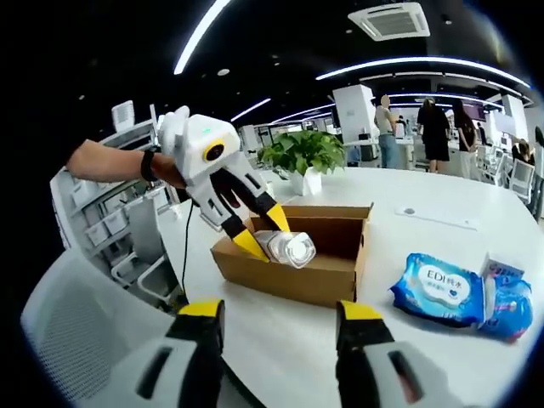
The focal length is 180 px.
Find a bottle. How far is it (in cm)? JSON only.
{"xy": [291, 249], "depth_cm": 15.9}
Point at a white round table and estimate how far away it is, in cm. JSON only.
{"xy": [289, 344], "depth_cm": 22.0}
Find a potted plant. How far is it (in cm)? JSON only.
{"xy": [303, 155], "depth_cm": 69.0}
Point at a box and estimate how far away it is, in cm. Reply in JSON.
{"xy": [280, 277], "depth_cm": 28.3}
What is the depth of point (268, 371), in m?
0.181
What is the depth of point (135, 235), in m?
1.009
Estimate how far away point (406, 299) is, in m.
0.194
